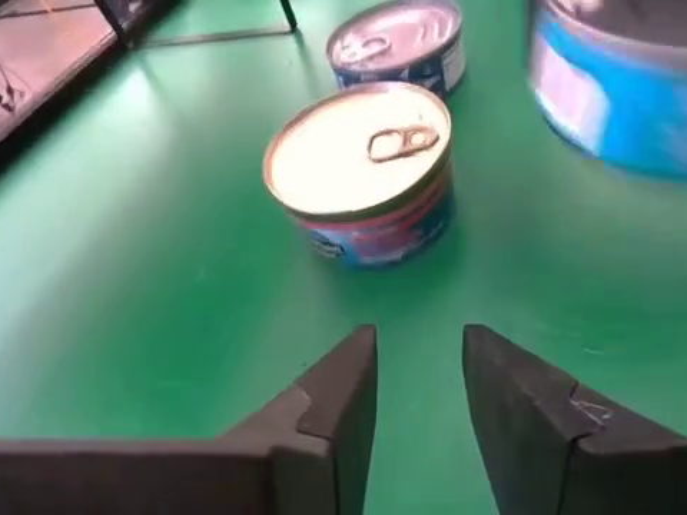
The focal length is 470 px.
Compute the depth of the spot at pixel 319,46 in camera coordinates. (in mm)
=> 368 mm
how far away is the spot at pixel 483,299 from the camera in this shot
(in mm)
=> 185 mm
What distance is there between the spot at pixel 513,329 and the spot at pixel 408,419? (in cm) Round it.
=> 5 cm
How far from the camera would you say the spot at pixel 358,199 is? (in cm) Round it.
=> 18 cm
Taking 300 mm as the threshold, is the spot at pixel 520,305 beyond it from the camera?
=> No
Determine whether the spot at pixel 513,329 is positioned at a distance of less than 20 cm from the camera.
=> Yes
